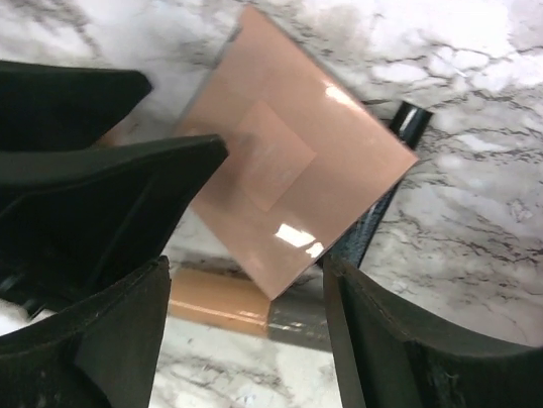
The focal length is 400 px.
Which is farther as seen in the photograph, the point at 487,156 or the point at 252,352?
the point at 252,352

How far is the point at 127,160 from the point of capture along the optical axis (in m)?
0.134

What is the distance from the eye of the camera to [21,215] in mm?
118

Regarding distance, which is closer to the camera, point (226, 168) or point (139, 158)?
point (139, 158)

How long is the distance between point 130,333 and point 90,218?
5.2 cm

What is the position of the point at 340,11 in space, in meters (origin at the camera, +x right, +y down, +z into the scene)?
(0.032, -0.089, 0.185)

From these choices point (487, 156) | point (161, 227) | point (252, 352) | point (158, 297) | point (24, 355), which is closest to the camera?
point (24, 355)

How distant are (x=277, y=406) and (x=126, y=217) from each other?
190mm

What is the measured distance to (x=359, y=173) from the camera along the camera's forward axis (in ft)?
0.568

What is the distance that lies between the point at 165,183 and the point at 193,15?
0.340 feet

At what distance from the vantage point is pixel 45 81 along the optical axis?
0.175 m

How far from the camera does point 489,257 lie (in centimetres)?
19.7

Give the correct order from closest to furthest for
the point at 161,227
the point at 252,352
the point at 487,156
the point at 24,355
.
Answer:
the point at 24,355
the point at 161,227
the point at 487,156
the point at 252,352

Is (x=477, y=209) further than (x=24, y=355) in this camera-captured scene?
Yes

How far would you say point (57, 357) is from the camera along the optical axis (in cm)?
6.7

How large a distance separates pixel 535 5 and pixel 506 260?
0.369ft

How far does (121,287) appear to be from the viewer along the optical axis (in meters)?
0.111

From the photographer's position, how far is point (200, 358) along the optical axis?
276 mm

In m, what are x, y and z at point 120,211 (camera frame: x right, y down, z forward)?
(-0.056, 0.003, 0.144)

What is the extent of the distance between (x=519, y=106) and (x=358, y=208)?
0.271 feet

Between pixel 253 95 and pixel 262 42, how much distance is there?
2.4 centimetres

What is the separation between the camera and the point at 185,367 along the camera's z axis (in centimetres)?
28.4

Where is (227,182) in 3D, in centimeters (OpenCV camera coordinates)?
(-2.3, -1.1, 20.4)
